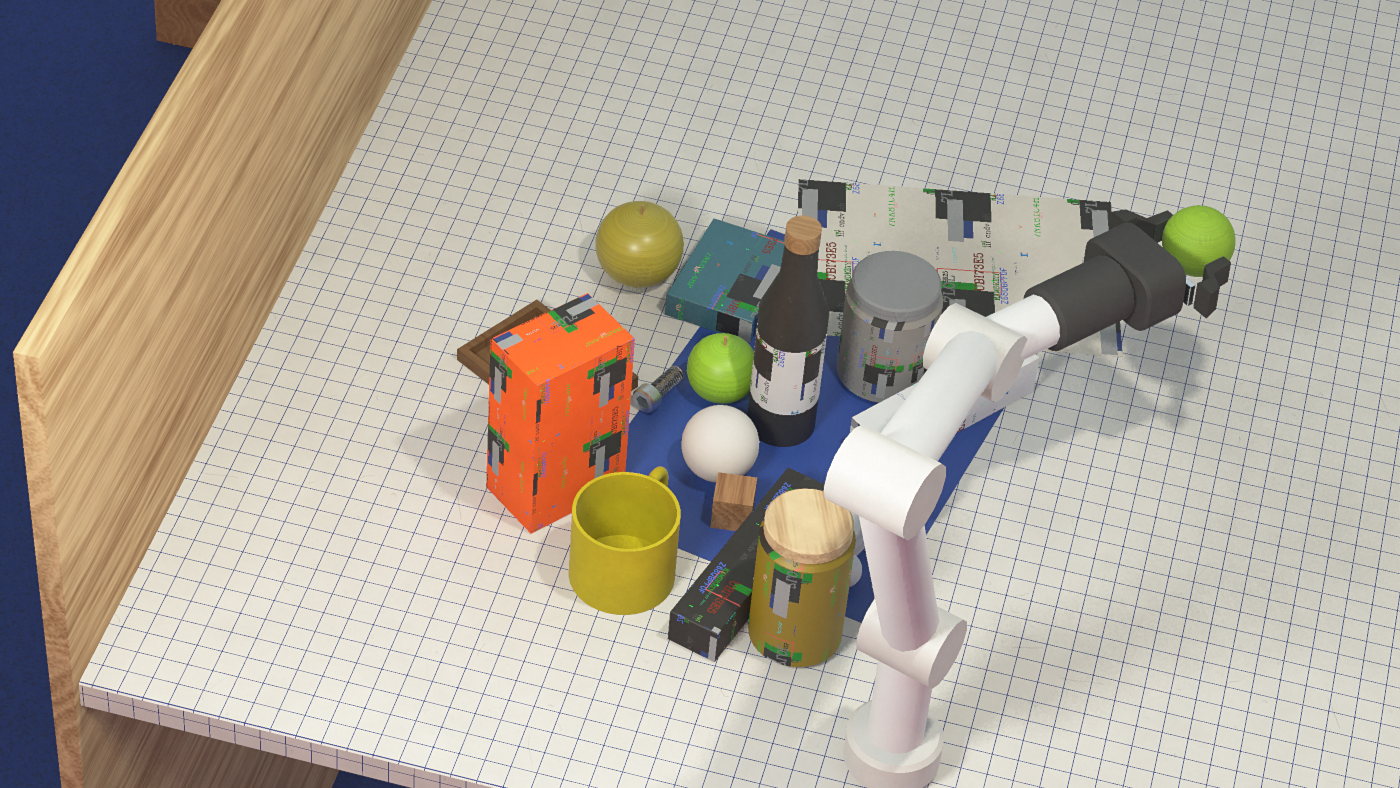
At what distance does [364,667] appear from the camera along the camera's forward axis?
2.713 m

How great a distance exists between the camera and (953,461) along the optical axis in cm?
292.1

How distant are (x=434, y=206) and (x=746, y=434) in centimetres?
44.1

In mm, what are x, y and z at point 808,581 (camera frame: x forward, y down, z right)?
(2662, 149, 86)

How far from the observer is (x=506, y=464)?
281.0cm

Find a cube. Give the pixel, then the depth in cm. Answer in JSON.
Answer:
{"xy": [732, 500], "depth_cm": 282.4}

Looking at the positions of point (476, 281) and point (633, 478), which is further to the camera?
point (476, 281)

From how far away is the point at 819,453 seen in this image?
2917 mm

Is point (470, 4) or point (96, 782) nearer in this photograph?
point (96, 782)

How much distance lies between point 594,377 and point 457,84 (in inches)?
23.07

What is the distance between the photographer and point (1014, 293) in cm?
307.7

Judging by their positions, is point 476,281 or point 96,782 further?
point 476,281

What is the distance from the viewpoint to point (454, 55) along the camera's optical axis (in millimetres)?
3266

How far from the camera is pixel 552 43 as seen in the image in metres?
3.289

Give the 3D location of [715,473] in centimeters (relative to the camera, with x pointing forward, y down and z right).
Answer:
(284.9, 6.8, 1.3)

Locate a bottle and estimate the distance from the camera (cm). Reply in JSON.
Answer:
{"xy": [790, 342], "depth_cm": 283.0}

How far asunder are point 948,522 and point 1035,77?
61.5 cm

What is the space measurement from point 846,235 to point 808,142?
134 mm

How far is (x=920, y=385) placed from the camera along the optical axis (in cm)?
252.7
